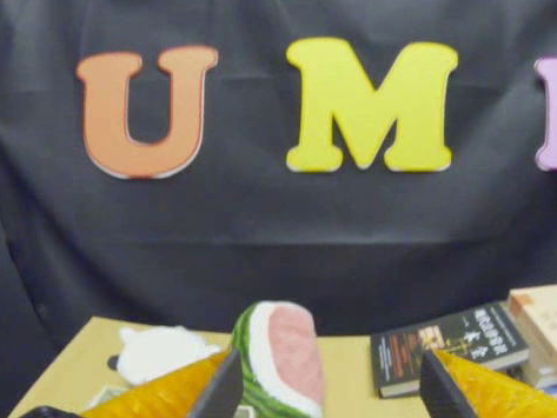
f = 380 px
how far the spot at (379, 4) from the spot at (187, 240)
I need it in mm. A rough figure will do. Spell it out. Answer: Seven hundred twenty-three millimetres
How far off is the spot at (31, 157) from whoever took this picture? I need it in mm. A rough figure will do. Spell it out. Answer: Seven hundred ninety-three millimetres
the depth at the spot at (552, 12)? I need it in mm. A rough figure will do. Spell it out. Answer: Six hundred sixteen millimetres
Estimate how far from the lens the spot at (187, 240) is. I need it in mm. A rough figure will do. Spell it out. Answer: Eight hundred thirty-six millimetres
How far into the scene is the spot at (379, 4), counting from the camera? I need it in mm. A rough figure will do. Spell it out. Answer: Six hundred sixty-nine millimetres
